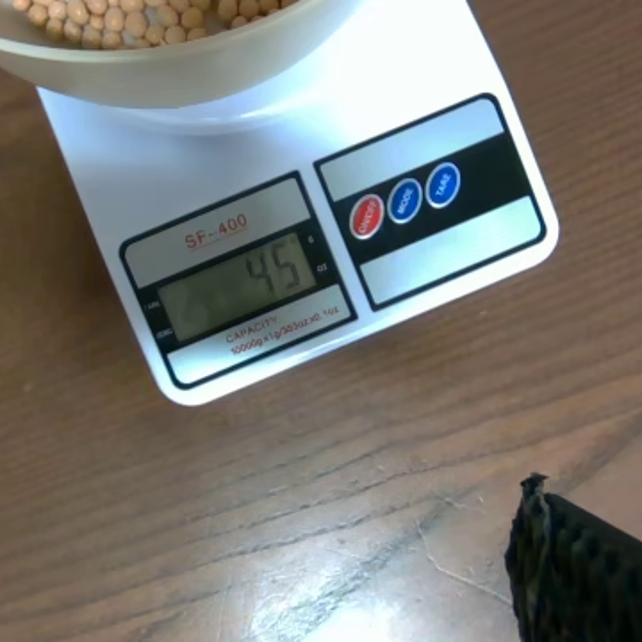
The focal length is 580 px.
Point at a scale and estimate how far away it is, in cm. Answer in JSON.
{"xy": [318, 204], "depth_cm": 19.8}
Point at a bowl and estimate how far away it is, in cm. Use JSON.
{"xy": [182, 74], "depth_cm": 12.8}
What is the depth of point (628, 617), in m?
0.071
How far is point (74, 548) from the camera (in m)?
0.212
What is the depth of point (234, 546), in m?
0.210
